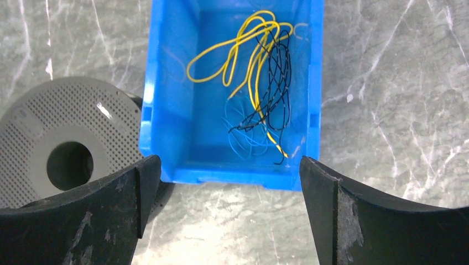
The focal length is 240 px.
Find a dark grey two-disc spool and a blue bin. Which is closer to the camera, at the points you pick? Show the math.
Dark grey two-disc spool: pixel (71, 123), depth ~ 26.1 cm
Blue bin: pixel (185, 132), depth ~ 28.9 cm
Compare the depths: 26.1 < 28.9
Closer to the camera: dark grey two-disc spool
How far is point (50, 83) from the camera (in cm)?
26.7
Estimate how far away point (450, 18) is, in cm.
30.1
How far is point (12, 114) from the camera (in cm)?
26.8
